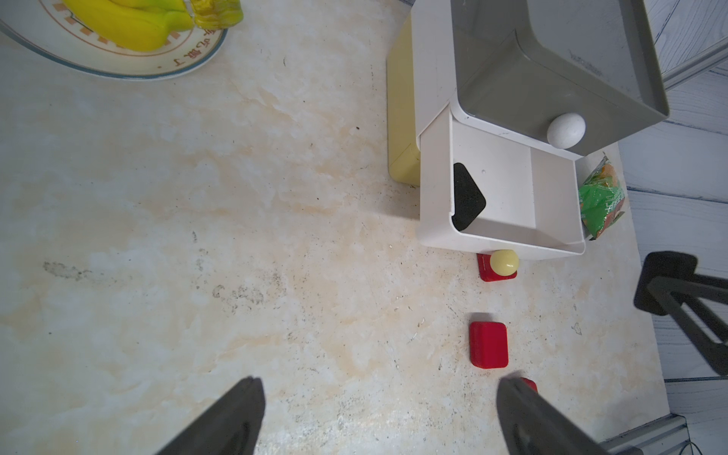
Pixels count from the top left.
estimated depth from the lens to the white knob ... 226 mm
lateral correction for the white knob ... right 173 mm
